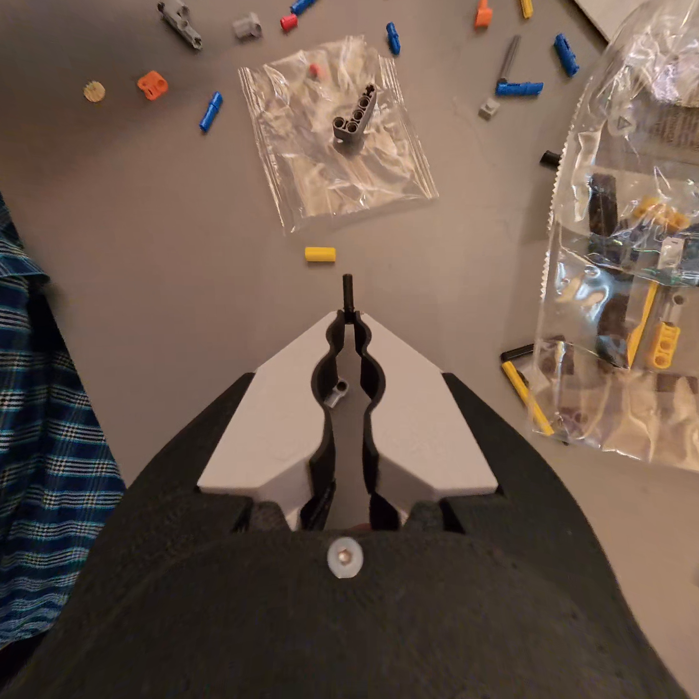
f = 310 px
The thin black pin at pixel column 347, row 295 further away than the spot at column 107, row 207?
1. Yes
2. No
2

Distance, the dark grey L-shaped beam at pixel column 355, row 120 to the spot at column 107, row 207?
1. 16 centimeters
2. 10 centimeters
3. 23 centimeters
1

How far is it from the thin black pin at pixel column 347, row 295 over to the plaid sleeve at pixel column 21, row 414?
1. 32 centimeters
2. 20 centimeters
2

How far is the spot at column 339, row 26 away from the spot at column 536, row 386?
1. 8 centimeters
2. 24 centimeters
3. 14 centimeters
2

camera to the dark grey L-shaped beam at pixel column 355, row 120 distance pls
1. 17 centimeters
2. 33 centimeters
1

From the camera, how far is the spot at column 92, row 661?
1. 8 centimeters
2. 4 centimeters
2

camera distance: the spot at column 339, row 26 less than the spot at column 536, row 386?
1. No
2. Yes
1

